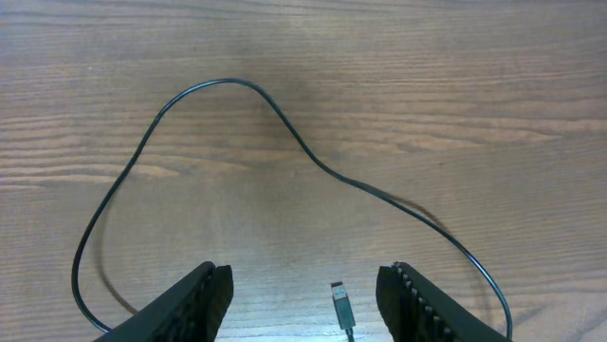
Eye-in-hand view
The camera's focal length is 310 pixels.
> how much further is pixel (319,35) than pixel (42,320) from the cam
Report lengths in mm.
98 mm.
> how much further is pixel (471,199) than pixel (80,317) from the cam
Report lengths in mm.
57 mm.
> Estimate how far from the lens pixel (466,265) is. Report lengths in mm.
327 mm.
> How far off is pixel (319,35) from pixel (373,298), in mm?
311 mm.
> What's the range from the camera to pixel (373,298), in mm?
312 mm.
> What is the depth value of pixel (435,143), in mm?
359 mm.
